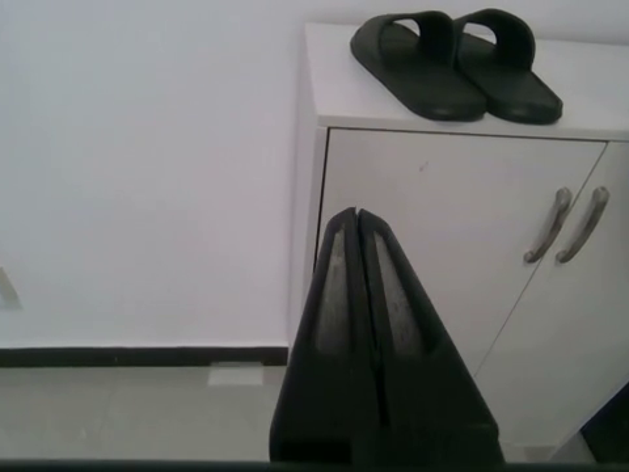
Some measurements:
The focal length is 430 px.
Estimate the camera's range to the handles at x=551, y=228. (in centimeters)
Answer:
Roughly 37.3 centimeters.
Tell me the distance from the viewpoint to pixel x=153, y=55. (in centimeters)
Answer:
Maybe 49.0 centimeters.
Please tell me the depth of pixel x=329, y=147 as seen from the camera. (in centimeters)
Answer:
The camera is 30.3 centimeters from pixel x=329, y=147.
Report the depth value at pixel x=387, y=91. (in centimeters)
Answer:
Its depth is about 32.7 centimeters.
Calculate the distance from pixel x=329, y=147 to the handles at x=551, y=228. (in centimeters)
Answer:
Estimated: 21.9 centimeters.
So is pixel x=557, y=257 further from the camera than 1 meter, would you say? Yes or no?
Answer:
No
